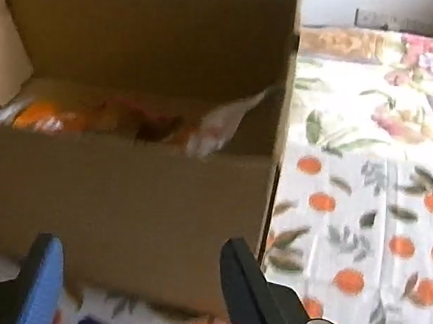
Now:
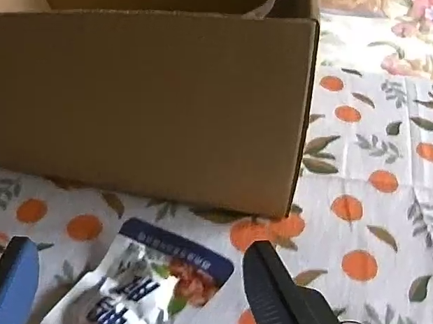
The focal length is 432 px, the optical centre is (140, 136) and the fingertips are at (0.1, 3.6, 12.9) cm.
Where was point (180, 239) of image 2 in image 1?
out of view
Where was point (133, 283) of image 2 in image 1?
out of view
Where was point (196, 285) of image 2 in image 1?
out of view
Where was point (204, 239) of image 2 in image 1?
out of view
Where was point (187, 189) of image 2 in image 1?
[148, 285]
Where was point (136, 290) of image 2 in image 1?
out of view
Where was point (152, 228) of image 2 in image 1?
out of view
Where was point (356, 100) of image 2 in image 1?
[332, 186]
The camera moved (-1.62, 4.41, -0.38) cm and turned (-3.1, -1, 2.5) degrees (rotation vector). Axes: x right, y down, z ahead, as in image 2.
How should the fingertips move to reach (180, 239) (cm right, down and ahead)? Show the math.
Match in image 1: out of view, so can't triangulate
Depth by eye: about 21.5 cm
Right of the camera: about 2.0 cm
Down from the camera: about 5.3 cm
From the fingertips = (right, down, depth) - fingertips = (2.0, 5.3, 21.5) - (0.1, 3.6, 12.9) = (1.9, 1.7, 8.6) cm
Between the fingers? no
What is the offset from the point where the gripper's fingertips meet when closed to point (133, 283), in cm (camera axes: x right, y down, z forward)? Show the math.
Match in image 1: out of view, so can't triangulate
Depth by eye: about 19.7 cm
Right of the camera: about -0.3 cm
Down from the camera: about 7.0 cm
From the fingertips = (right, down, depth) - fingertips = (-0.3, 7.0, 19.7) - (0.1, 3.6, 12.9) = (-0.4, 3.4, 6.8) cm
Between the fingers? no
